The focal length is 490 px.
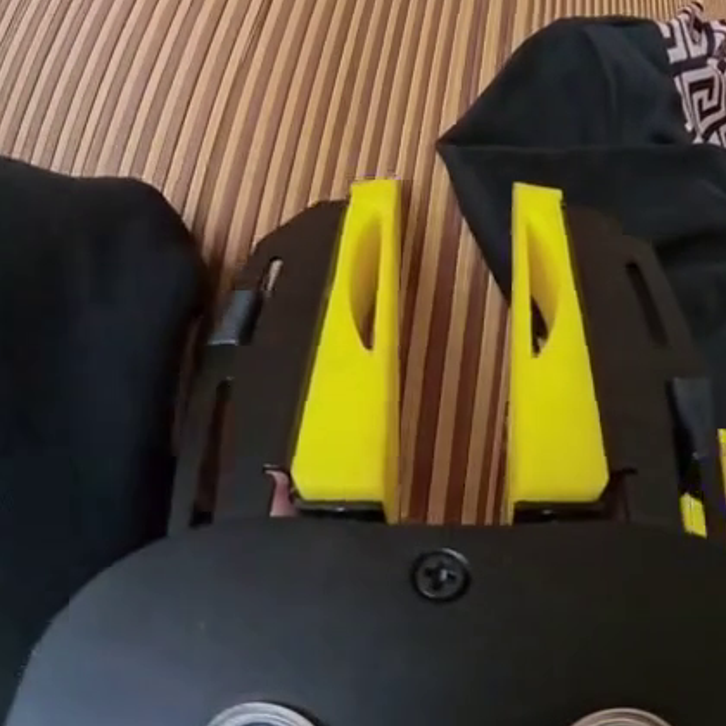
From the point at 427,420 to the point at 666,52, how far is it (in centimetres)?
23.4

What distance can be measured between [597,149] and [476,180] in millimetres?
66

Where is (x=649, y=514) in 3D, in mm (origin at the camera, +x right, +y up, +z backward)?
(38, -24, -62)

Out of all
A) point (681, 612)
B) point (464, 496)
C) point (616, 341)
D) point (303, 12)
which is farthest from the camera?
point (464, 496)

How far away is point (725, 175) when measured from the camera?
218 millimetres

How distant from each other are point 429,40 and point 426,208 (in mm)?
73

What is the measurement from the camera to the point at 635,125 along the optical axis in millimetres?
193

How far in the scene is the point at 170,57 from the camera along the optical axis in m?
0.136

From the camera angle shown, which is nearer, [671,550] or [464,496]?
[671,550]

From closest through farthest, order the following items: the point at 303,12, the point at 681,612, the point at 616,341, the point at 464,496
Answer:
the point at 681,612 < the point at 616,341 < the point at 303,12 < the point at 464,496

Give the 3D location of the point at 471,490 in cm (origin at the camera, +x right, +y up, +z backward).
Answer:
(4.1, -5.3, -19.9)

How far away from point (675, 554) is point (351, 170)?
0.152m

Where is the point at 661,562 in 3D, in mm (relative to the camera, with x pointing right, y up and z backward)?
(33, -27, -52)

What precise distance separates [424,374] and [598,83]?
0.509 ft

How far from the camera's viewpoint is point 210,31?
13.8 cm

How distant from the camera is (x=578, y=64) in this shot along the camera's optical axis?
0.578ft

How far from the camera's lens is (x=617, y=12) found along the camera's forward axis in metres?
0.212

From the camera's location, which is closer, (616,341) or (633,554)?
(633,554)

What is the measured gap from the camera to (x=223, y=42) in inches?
5.53

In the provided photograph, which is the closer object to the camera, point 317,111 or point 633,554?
point 633,554

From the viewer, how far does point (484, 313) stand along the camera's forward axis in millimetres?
193

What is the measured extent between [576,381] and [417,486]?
12.1 cm

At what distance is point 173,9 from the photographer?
0.433ft
